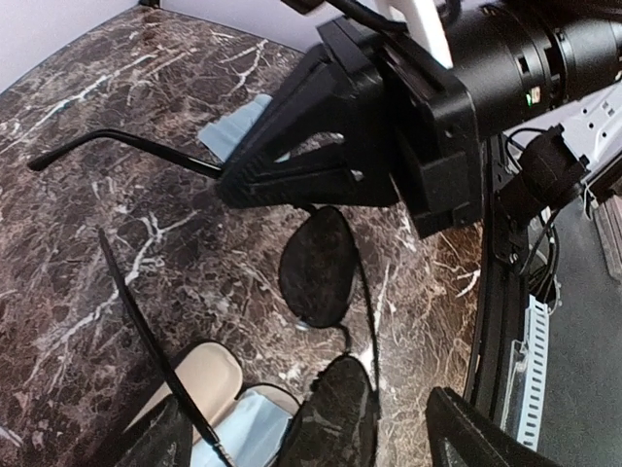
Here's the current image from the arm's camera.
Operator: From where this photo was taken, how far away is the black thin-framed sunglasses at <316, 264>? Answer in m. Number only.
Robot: 0.157
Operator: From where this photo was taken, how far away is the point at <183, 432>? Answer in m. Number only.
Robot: 0.084
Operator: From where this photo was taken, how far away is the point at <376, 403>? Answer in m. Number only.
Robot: 0.258
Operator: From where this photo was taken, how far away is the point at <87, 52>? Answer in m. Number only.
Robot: 0.400
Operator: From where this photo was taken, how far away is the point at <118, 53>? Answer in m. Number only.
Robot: 0.411
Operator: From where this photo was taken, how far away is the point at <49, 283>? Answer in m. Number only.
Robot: 0.236
